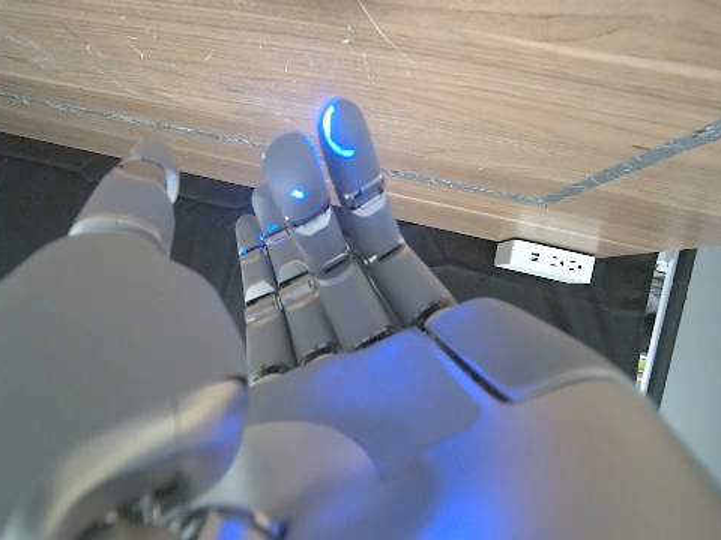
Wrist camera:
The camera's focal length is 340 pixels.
- point <14, 260> distance from viewpoint (centimetres): 68.0
- camera range to point <229, 101> (centimetres): 33.3
- point <678, 62> depth (from camera) (centimetres): 20.3
- camera depth of point <59, 143> (centimetres): 66.9
- point <152, 111> depth from viewpoint (centimetres): 40.0
- depth at point <640, 128> (centimetres): 26.4
